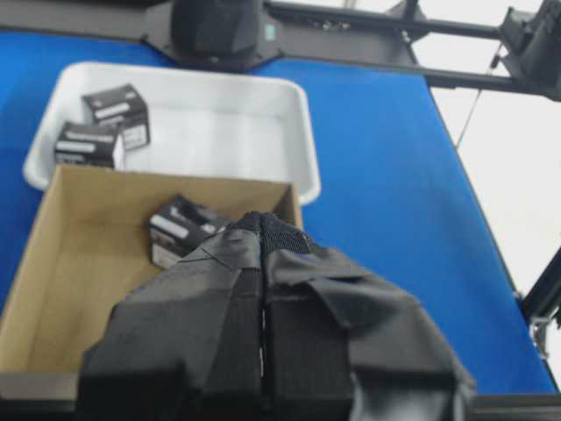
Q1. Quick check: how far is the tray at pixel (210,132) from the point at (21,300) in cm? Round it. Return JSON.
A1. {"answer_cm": 33}

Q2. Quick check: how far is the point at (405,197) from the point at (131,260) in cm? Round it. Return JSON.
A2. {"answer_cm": 32}

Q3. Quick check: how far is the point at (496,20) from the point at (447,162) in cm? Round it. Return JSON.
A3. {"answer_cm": 48}

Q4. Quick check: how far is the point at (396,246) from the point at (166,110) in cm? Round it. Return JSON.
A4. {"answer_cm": 33}

